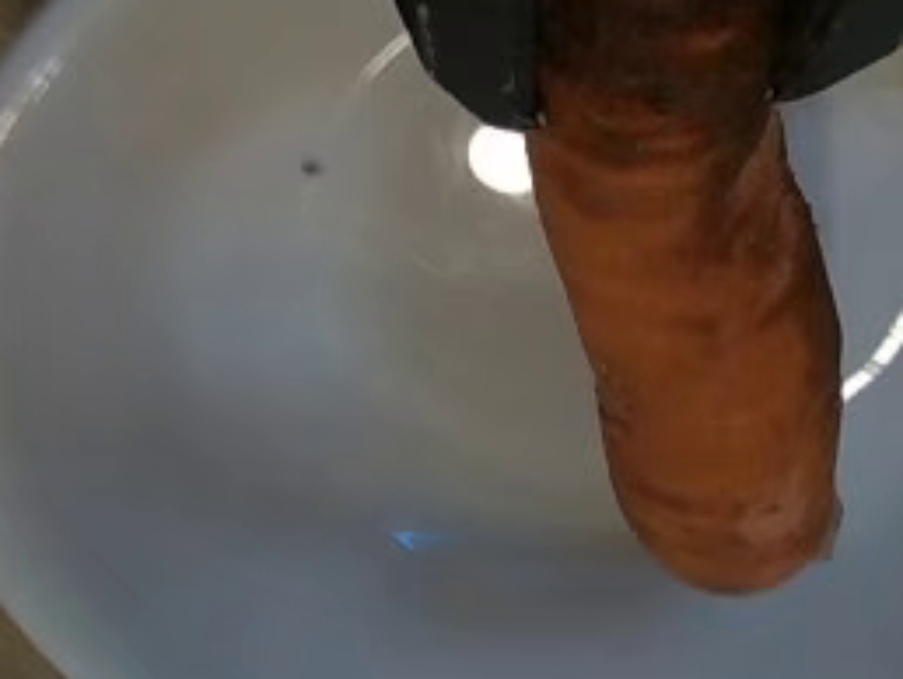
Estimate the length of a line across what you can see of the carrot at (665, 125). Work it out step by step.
True span ≈ 1.9 cm
Endpoints: (529, 144), (775, 110)
Span in the image = √((775 - 529)² + (144 - 110)²) = 248 px
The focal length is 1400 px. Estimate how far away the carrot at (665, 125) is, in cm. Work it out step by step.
Distance = focal length × true span / span in the image = 1400 × 1.9 / 248 = 10.7 cm
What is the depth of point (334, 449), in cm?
20.6
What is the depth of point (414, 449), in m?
0.208
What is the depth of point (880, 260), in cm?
19.3
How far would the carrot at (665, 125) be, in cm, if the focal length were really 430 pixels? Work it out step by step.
Distance = focal length × true span / span in the image = 430 × 1.9 / 248 = 3.3 cm
